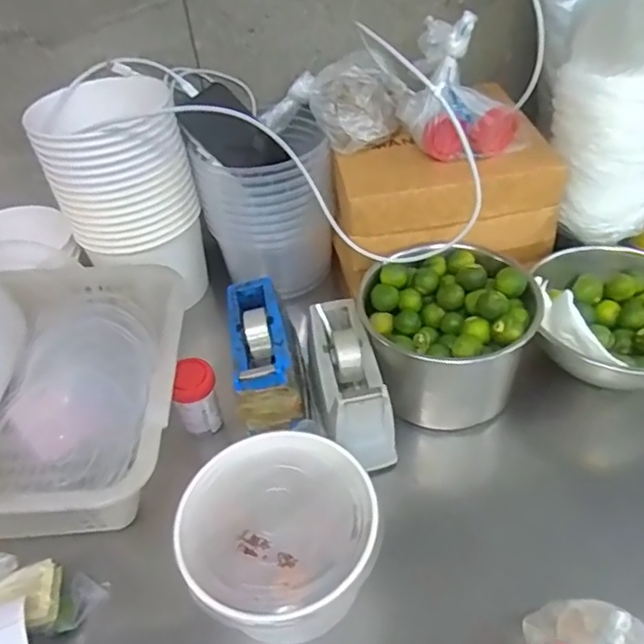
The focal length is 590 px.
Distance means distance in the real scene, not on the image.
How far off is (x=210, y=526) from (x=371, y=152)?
386 millimetres

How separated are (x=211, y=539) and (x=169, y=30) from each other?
19.61 inches

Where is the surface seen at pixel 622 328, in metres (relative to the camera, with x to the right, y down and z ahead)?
(0.276, 0.006, 0.545)

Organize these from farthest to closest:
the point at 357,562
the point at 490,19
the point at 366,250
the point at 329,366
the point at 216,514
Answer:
the point at 490,19, the point at 366,250, the point at 329,366, the point at 216,514, the point at 357,562

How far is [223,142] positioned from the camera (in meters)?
0.796

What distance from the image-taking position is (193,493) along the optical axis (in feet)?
1.379

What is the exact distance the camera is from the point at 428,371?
1.742ft

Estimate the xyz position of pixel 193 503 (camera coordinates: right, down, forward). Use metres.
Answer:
(-0.089, 0.127, 0.415)

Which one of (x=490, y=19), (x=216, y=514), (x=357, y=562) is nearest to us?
(x=357, y=562)

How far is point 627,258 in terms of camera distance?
1.899 ft

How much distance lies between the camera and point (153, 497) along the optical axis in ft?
1.723

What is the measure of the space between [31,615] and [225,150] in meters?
0.591

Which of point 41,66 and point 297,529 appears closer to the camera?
point 297,529

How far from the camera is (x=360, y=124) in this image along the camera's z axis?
0.592m

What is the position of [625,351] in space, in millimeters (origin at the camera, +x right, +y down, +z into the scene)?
(273, 26, 534)

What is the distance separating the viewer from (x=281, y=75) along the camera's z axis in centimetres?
66.1

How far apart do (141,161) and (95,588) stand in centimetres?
38.0

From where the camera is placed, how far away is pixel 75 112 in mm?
601

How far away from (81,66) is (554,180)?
0.481m

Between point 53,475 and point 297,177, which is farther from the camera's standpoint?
point 297,177

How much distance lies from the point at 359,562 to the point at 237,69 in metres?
0.519

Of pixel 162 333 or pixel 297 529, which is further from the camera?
pixel 162 333

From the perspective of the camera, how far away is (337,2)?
0.632 m
